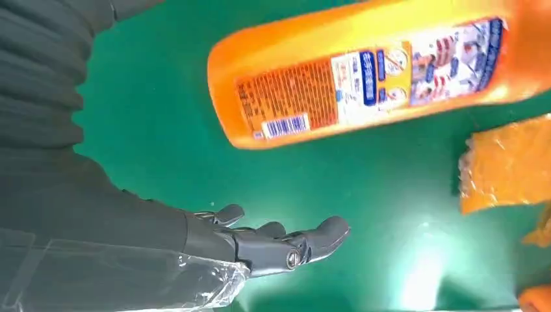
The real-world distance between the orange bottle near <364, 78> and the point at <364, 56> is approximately 15 millimetres.
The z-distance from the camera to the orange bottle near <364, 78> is 199 millimetres.
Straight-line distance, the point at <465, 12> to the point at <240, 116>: 166 millimetres.
